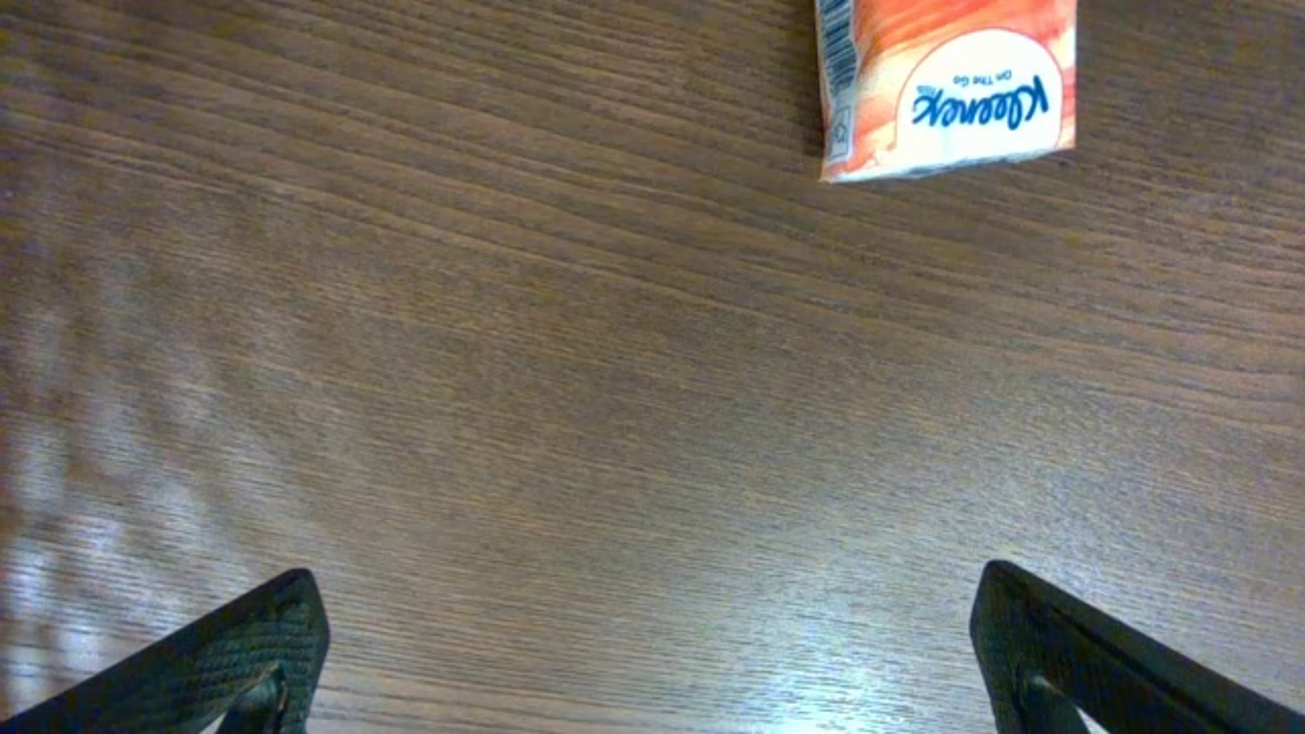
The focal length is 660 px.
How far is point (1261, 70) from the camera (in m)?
0.173
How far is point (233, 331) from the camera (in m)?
0.184
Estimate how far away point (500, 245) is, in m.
0.180
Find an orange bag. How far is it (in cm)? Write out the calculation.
Location: (945, 70)
Opposite edges: (822, 90), (1073, 90)
Size in pixels = 1073 - 822 = 251 px
True size ~ 5.3 cm
Depth = focal length * true size / size in pixels = 660 * 5.3 / 251 = 13.9 cm
